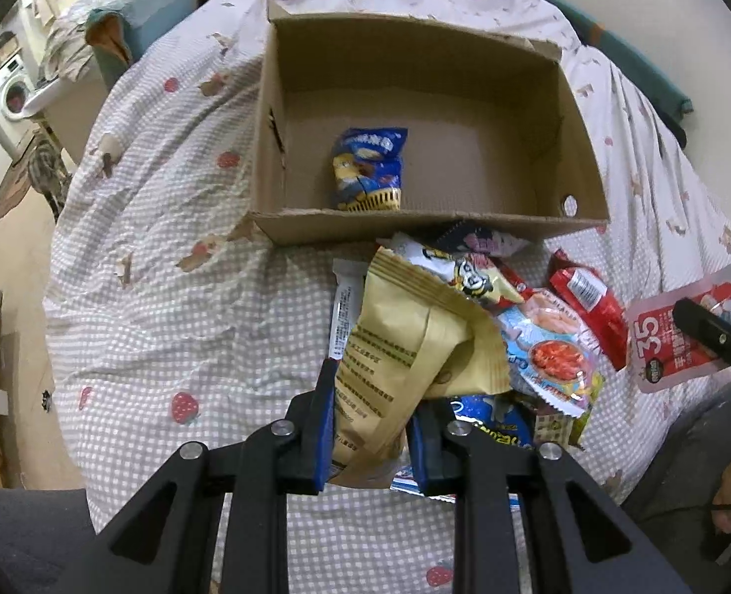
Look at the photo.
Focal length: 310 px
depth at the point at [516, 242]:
223 millimeters
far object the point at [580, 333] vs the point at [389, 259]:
the point at [580, 333]
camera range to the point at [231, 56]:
350 millimeters
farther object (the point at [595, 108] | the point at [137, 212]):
the point at [595, 108]
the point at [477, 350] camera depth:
81 millimeters
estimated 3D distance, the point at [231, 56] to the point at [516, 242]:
507 millimeters
